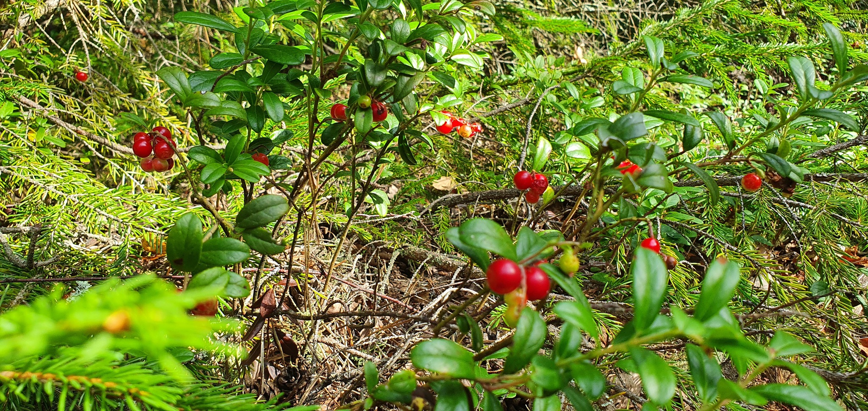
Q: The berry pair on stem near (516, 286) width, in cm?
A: Probably around 1.4 cm.
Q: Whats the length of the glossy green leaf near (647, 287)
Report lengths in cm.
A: 1.9 cm.
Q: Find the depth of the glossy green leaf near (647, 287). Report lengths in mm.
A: Depth: 131 mm.
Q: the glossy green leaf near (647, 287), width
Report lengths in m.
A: Something like 0.007 m.
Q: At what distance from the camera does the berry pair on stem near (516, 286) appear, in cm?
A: The camera is 13.1 cm from the berry pair on stem near (516, 286).
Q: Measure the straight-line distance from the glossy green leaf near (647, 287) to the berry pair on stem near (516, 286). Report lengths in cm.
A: Roughly 3.1 cm.
